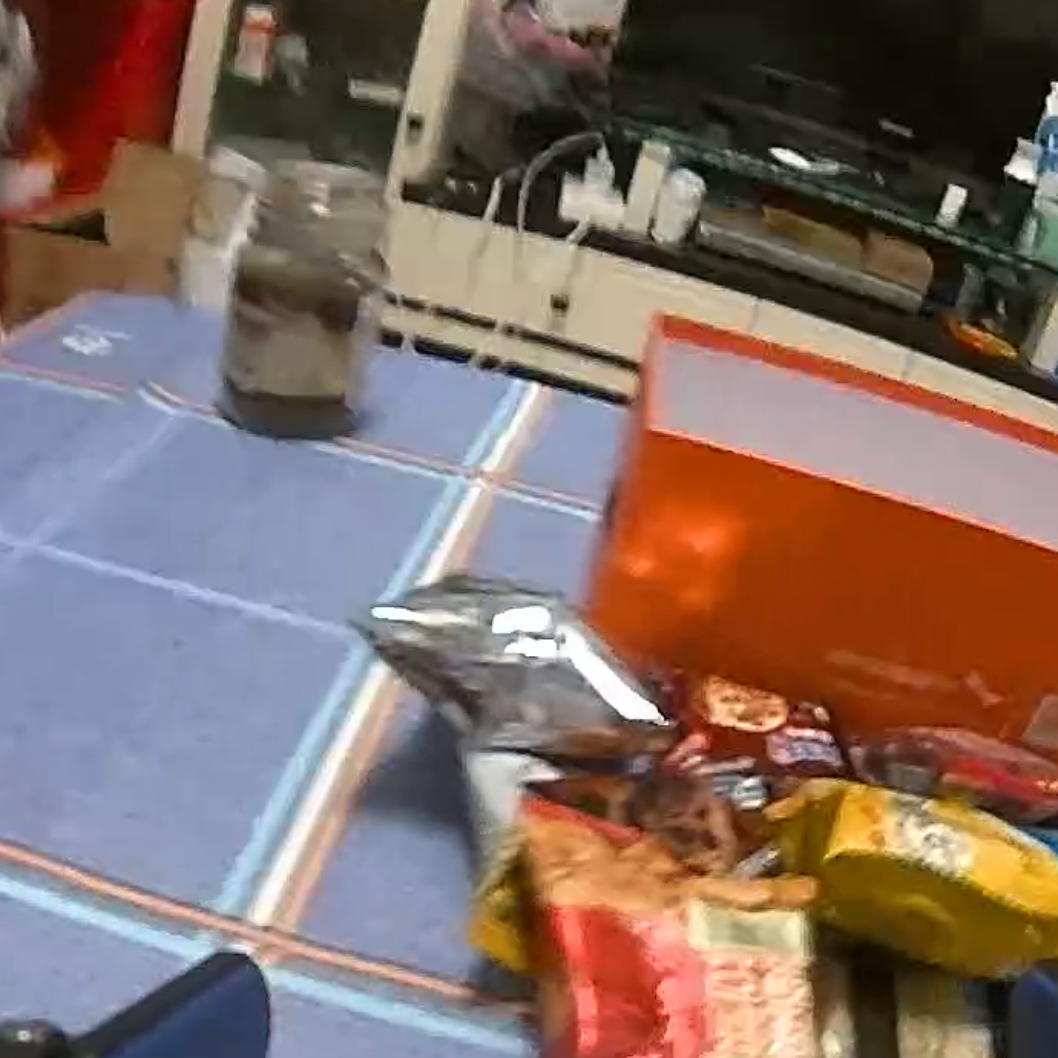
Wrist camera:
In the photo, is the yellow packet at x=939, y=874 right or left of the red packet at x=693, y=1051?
right
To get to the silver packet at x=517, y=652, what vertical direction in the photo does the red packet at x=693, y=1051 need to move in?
up
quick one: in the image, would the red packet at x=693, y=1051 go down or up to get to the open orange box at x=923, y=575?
up
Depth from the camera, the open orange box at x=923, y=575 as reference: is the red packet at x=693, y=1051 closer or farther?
closer
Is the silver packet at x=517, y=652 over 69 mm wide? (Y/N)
N
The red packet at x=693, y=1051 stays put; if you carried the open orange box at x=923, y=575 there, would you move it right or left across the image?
left
